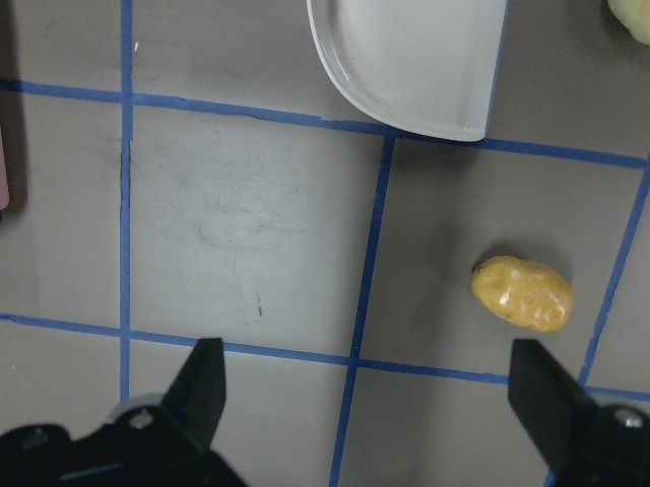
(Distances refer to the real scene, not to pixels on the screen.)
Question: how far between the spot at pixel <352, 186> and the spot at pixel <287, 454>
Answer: Approx. 288 mm.

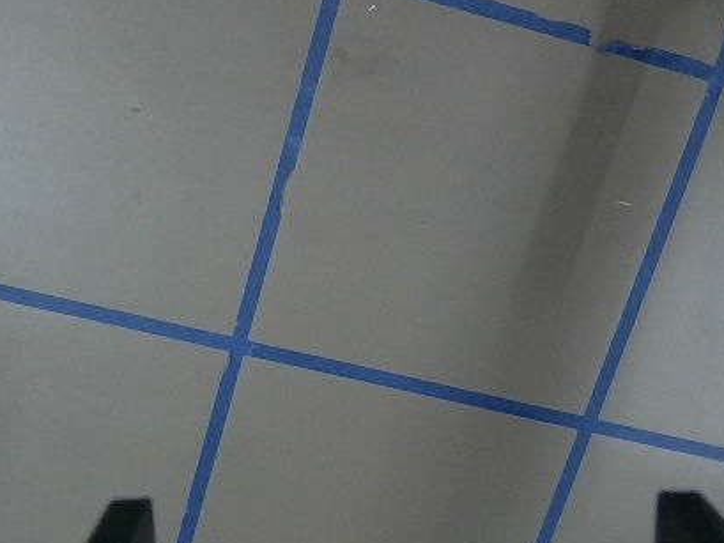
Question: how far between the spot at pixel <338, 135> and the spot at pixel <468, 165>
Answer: Approx. 81 mm.

